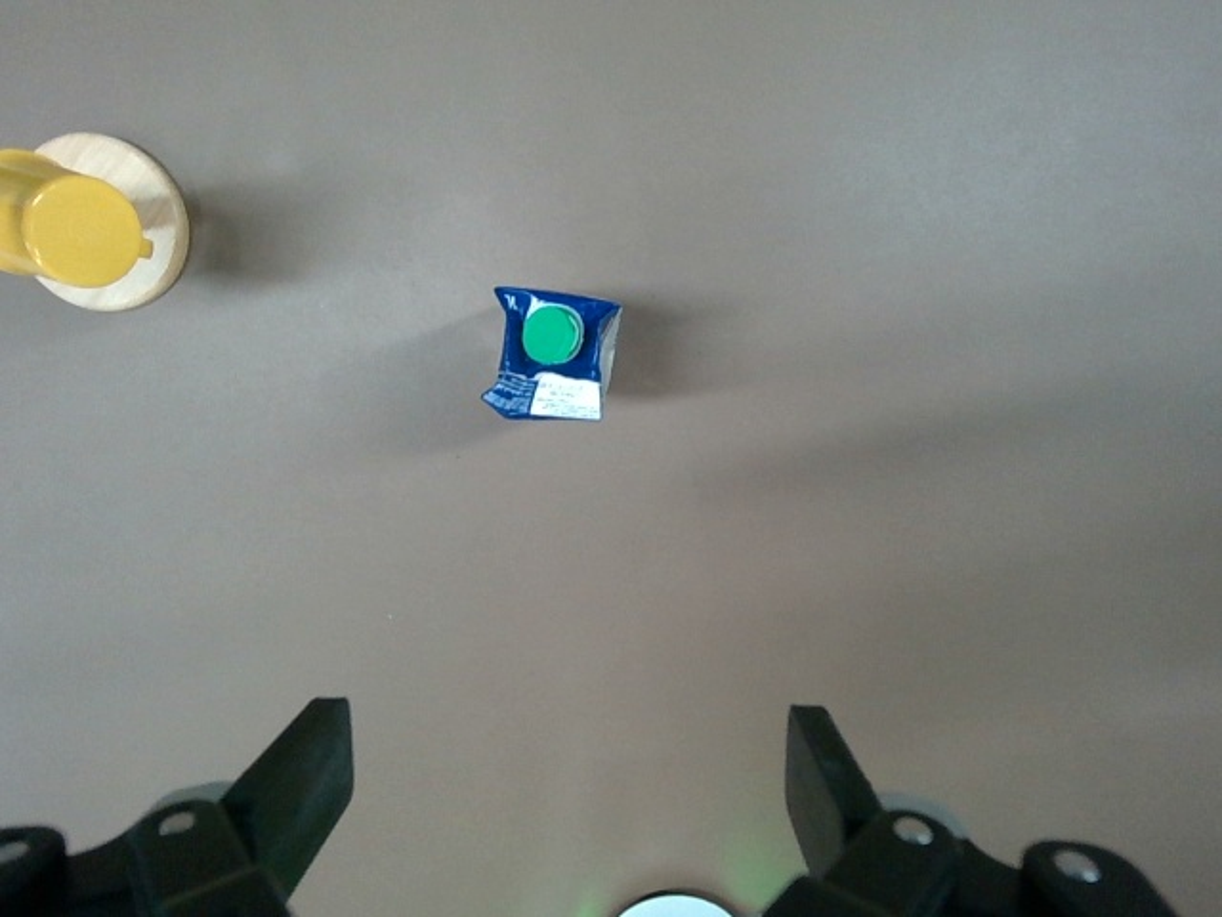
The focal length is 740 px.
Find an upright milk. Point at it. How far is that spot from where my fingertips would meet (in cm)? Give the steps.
Where the fingertips would meet: pixel (570, 746), depth: about 16.4 cm
Upright milk: pixel (550, 356), depth: about 39.7 cm
Forward = object depth - fingertip depth = 39.7 - 16.4 = 23.3 cm
Right of the fingertips: about -2.5 cm
Down from the fingertips: about -12.1 cm
Total distance = sqrt(forward^2 + right^2 + down^2) = sqrt(23.3^2 + (-2.5)^2 + (-12.1)^2) = 26.4 cm
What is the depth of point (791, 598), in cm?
64.3
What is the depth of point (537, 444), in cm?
61.2
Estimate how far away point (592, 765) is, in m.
0.671
